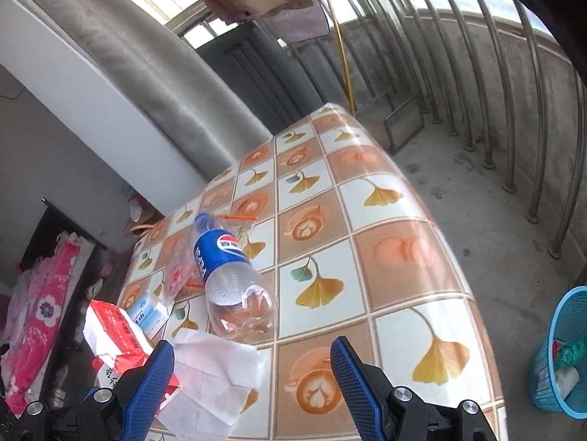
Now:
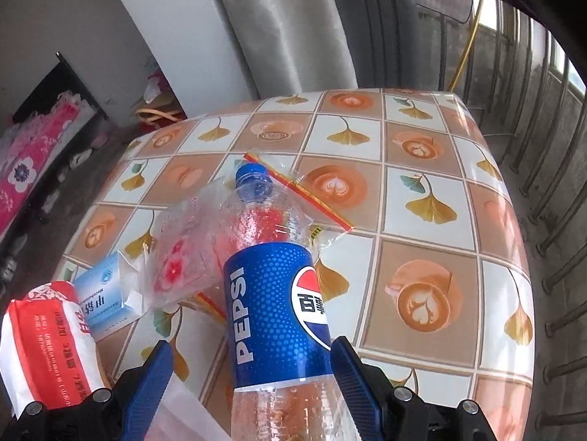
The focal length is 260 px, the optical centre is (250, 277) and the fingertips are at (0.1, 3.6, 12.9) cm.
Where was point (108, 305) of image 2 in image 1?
[146, 314]
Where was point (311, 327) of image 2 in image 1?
[228, 250]
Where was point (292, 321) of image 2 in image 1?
[219, 251]
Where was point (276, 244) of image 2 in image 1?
[210, 232]
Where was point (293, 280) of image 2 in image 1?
[216, 239]
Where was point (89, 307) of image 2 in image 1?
[136, 323]
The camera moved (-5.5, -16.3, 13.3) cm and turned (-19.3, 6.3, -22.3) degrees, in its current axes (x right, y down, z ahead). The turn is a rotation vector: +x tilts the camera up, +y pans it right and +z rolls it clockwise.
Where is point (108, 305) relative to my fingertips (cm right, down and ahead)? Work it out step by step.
Same point in image 1: (146, 314)
Lens distortion: large, but it has little effect on this depth
Corrected for the turn = (146, 314) rotated by (19.3, -6.3, 22.3) degrees = (118, 175)
Shift in y = 175 - 305 = -130 px
Pixels from centre = 175 - 277 = -102 px
Depth = (focal length · move down - pixels from centre · move ahead) / shift = (260 · (-16.3) - (-102) · 13.3) / (-130) = (-4238 - (-1356.6)) / (-130) = -2881.4 / (-130) = 22.2 cm
Right of the camera ≈ -13.7 cm
Down from the camera ≈ 2.7 cm
From the fingertips = (right, down, depth) - fingertips = (-13.7, 2.7, 22.2) - (0.1, 3.6, 12.9) = (-13.8, -0.9, 9.3) cm
Between the fingers? no
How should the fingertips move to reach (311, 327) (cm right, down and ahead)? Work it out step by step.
Same point in image 1: (228, 250)
Lens distortion: small
Corrected for the turn = (228, 250) rotated by (19.3, -6.3, 22.3) degrees = (227, 142)
Shift in y = 142 - 327 = -185 px
Pixels from centre = 142 - 277 = -135 px
Depth = (focal length · move down - pixels from centre · move ahead) / shift = (260 · (-16.3) - (-135) · 13.3) / (-185) = (-4238 - (-1795.5)) / (-185) = -2442.5 / (-185) = 13.2 cm
Right of the camera = (x - centre x) · depth / focal length = (311 - 250) · 13.2 / 260 = 3.1 cm
Down from the camera = (y - centre y) · depth / focal length = (327 - 277) · 13.2 / 260 = 2.5 cm
From the fingertips = (right, down, depth) - fingertips = (3.1, 2.5, 13.2) - (0.1, 3.6, 12.9) = (3.0, -1.1, 0.3) cm
Between the fingers? maybe
